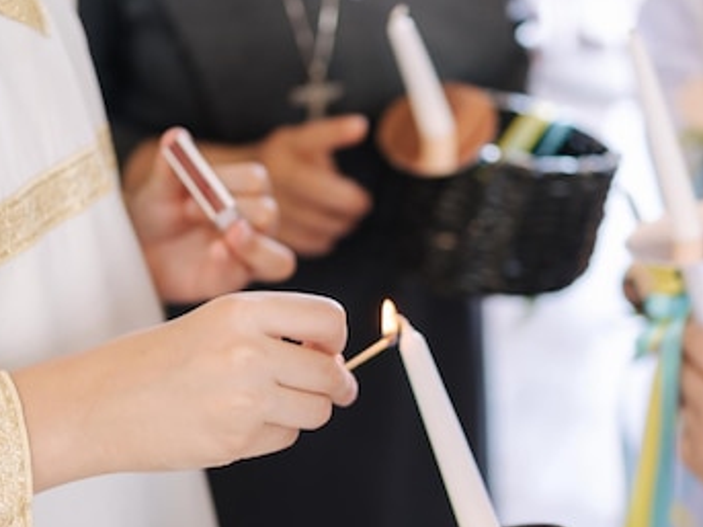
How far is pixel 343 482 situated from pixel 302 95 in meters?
0.49

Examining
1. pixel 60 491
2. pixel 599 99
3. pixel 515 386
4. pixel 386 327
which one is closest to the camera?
pixel 386 327

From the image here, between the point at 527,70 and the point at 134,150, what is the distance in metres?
0.48

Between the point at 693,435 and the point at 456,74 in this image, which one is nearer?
the point at 693,435

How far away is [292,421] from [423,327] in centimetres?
79

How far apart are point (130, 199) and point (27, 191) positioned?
0.89 feet

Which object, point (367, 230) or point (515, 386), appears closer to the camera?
point (367, 230)

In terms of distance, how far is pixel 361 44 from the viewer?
1.44 metres

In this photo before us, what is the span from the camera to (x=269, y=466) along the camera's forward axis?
1595 millimetres

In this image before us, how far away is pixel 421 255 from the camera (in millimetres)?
1207

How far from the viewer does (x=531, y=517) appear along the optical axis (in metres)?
2.48

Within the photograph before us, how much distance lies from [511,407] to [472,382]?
4.44 ft

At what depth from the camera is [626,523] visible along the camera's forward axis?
1.12 metres

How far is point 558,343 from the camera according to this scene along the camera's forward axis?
3.15 m

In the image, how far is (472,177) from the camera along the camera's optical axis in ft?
3.75

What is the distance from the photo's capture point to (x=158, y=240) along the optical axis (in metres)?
1.15

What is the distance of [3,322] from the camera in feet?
2.94

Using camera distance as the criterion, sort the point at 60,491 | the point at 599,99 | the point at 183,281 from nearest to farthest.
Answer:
the point at 60,491 < the point at 183,281 < the point at 599,99

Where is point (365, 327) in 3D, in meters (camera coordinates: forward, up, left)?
(1.56, -0.08, -0.02)

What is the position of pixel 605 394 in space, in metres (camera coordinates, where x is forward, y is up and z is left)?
(2.94, -0.30, -0.57)

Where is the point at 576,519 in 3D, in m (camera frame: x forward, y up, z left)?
(2.53, -0.50, -0.44)

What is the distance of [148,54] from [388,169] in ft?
0.95

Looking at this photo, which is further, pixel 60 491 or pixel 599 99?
pixel 599 99
